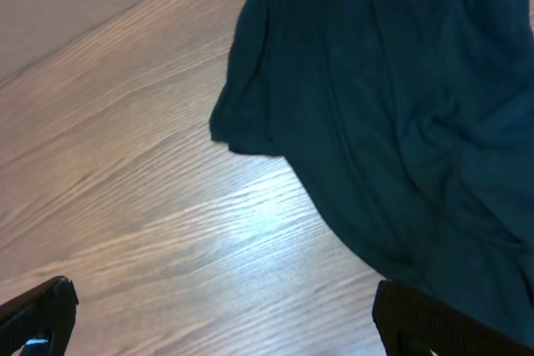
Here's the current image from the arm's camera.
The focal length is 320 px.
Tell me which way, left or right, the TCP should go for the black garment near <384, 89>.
Right
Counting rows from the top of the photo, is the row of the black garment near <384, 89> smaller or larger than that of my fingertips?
Smaller
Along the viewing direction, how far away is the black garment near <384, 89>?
42.2 centimeters
